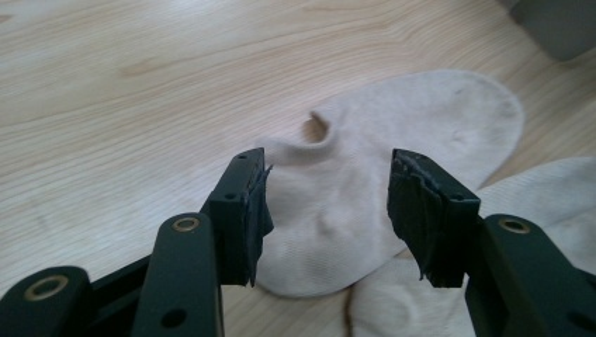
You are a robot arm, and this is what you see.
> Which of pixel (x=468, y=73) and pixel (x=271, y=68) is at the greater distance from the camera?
pixel (x=468, y=73)
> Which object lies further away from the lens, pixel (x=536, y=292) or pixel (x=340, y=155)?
pixel (x=340, y=155)
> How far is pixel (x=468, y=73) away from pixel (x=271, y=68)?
5.4 inches
